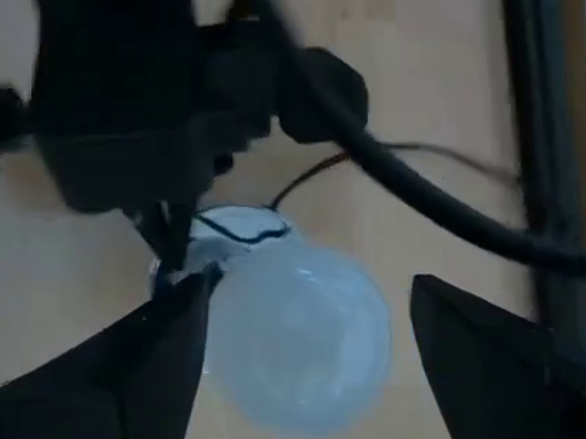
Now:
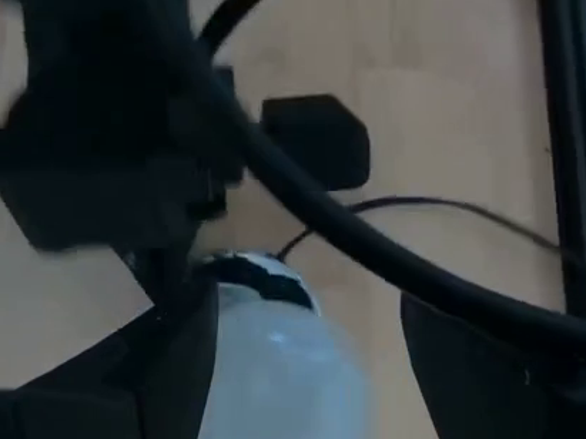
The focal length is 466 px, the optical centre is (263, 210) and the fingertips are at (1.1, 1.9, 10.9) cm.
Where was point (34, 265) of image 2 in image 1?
[36, 227]
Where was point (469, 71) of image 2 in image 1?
[437, 18]
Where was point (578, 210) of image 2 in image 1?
[534, 146]
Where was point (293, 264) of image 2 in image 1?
[284, 212]
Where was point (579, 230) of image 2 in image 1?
[535, 164]
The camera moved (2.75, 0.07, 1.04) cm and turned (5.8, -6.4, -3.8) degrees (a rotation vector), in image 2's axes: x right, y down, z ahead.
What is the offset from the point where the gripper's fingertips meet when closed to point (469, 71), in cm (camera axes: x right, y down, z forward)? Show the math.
Same point in image 1: (437, 18)
Lens distortion: small
With the camera's turn undone = (437, 18) rotated by (-5.8, 6.4, 3.8) degrees = (503, 77)
Parallax in x = 503 - 469 = 34 px
Pixels from centre = 503 - 263 = 240 px
Depth = (focal length * move right - pixels from centre * move ahead) / parallax = (466 * 2.75 - 240 * 1.04) / 34 = (1281.5 - 249.6) / 34 = 1031.9 / 34 = 30.4 cm
Right of the camera = (x - centre x) * depth / focal length = (469 - 263) * 30.4 / 466 = 13.4 cm
Down from the camera = (y - centre y) * depth / focal length = (71 - 210) * 30.4 / 466 = -9.1 cm
From the fingertips = (right, down, depth) - fingertips = (13.4, -9.1, 30.4) - (1.1, 1.9, 10.9) = (12.3, -11.0, 19.5) cm
If I closed now, would that point be between the fingertips? no
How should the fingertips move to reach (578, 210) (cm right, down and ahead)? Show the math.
Same point in image 1: (534, 146)
Lens distortion: small
With the camera's turn undone = (534, 146) rotated by (-5.8, 6.4, 3.8) degrees = (609, 212)
Parallax in x = 609 - 578 = 31 px
Pixels from centre = 609 - 263 = 346 px
Depth = (focal length * move right - pixels from centre * move ahead) / parallax = (466 * 2.75 - 346 * 1.04) / 31 = (1281.5 - 359.84) / 31 = 921.66 / 31 = 29.7 cm
Right of the camera ≈ 20.3 cm
Down from the camera ≈ 0.0 cm
From the fingertips = (right, down, depth) - fingertips = (20.3, 0.0, 29.7) - (1.1, 1.9, 10.9) = (19.2, -1.9, 18.8) cm
If I closed now, would that point be between the fingertips? no
